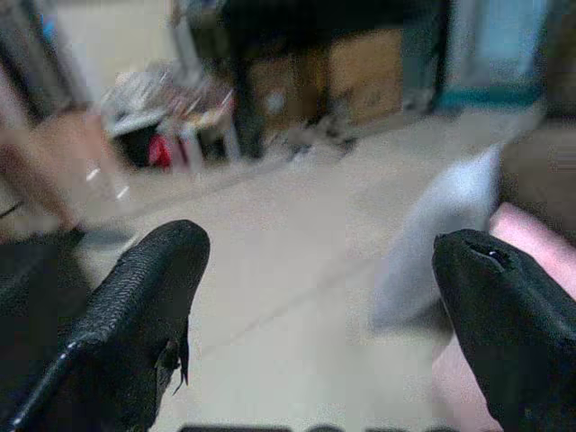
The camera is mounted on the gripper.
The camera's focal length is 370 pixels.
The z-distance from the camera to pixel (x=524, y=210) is 22.3 in.
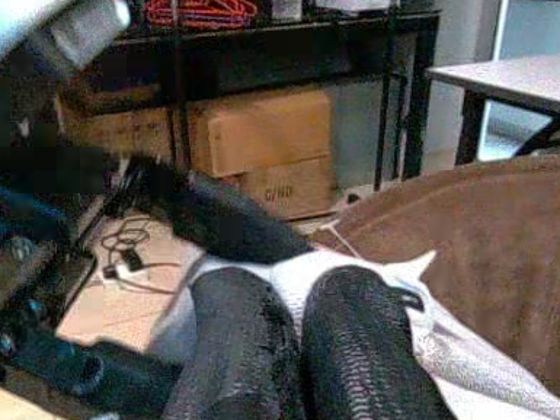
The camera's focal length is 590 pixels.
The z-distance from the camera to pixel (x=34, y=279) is 6.3 in.
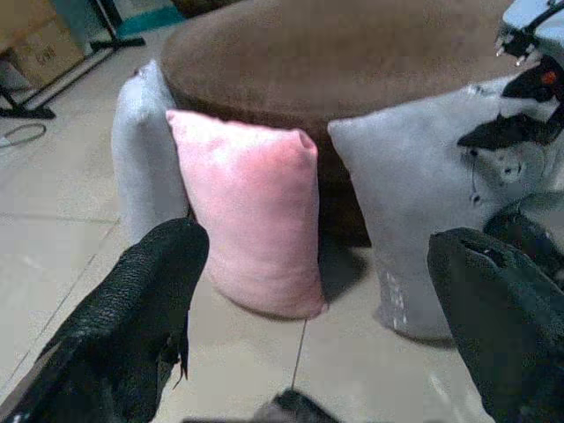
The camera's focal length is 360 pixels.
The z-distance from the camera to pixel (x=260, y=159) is 18.0 in.
